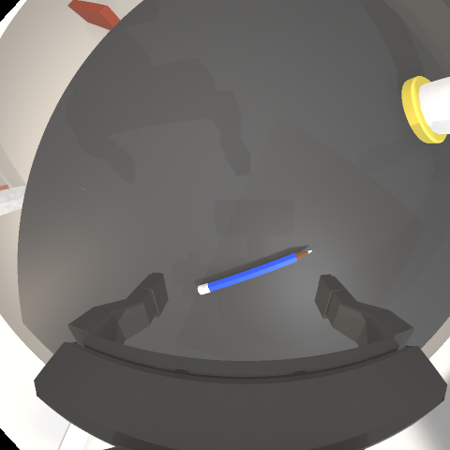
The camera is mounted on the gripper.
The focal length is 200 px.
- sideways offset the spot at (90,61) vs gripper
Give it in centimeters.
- About 17.7 centimeters to the left.
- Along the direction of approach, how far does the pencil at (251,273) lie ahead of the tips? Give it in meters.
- Estimated 0.076 meters.
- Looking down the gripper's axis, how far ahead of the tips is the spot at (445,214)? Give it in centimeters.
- Approx. 9.7 centimeters.
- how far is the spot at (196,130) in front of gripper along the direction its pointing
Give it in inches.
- Approximately 3.3 inches.
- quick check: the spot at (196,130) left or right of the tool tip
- Confirmed: left.
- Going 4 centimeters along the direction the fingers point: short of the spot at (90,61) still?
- yes
